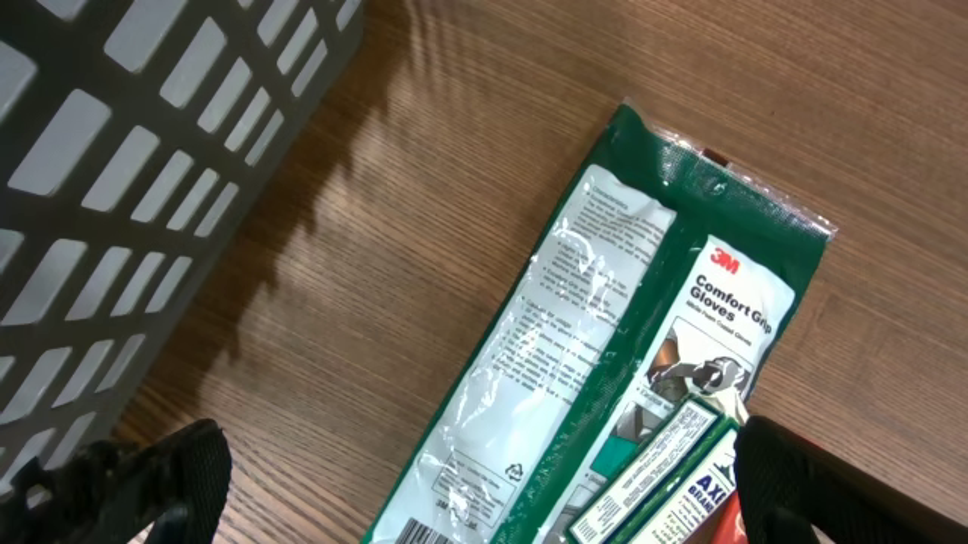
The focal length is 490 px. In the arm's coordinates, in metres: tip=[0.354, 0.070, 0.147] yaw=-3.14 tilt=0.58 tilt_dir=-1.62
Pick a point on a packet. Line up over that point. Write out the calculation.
Packet: at (522, 422)
Going straight down, the gripper lands at: (474, 380)
Gap right in the picture ≈ 0.023 m
Gap up in the picture ≈ -0.019 m
Picture right, in the arm's axes = (cos(yaw), sin(yaw)) = (cos(-3.14), sin(-3.14)) = (-1.000, -0.002)
Picture up, in the arm's axes = (-sin(yaw), cos(yaw)) = (0.002, -1.000)
Move = gap right × picture right + gap up × picture up = 0.023 × (-1.000, -0.002) + (-0.019) × (0.002, -1.000) = (-0.023, 0.019) m
New position = tip + move = (0.354, 0.070) + (-0.023, 0.019) = (0.331, 0.089) m
Distance to move = √((-0.023)² + 0.019²) = 0.030 m
Lined up before moving (within 0.02 m)? 0.030 ≥ 0.02, so no
